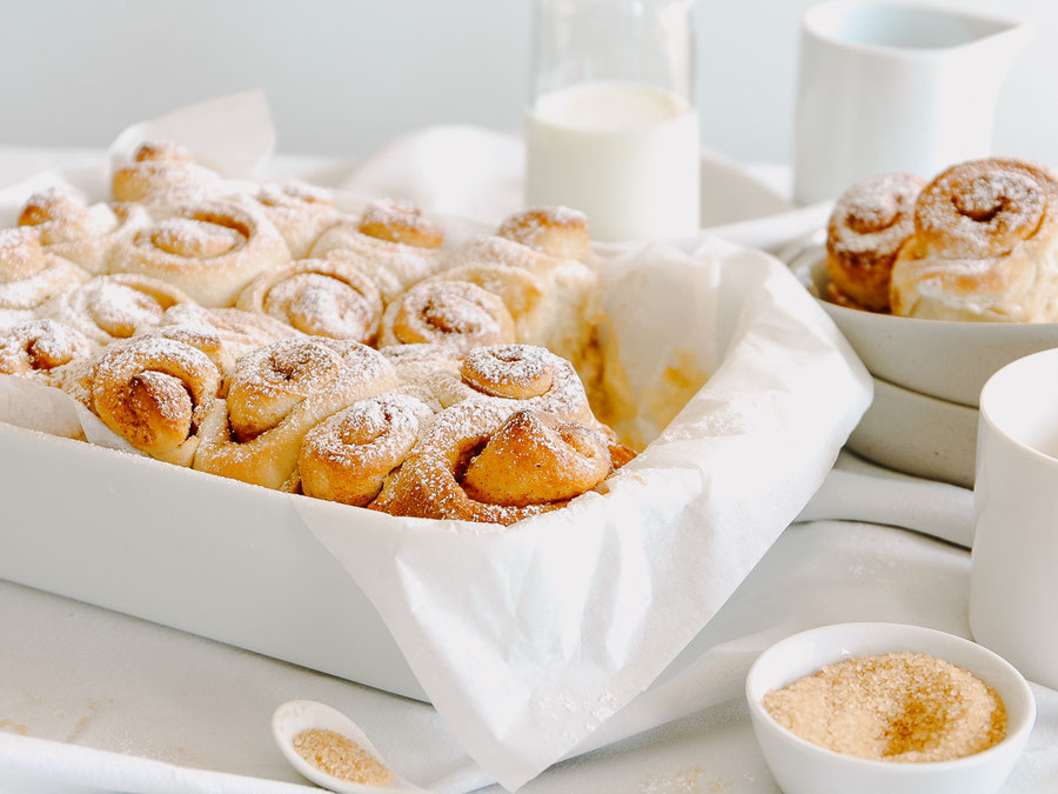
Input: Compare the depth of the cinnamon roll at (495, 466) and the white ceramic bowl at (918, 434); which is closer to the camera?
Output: The cinnamon roll, I think.
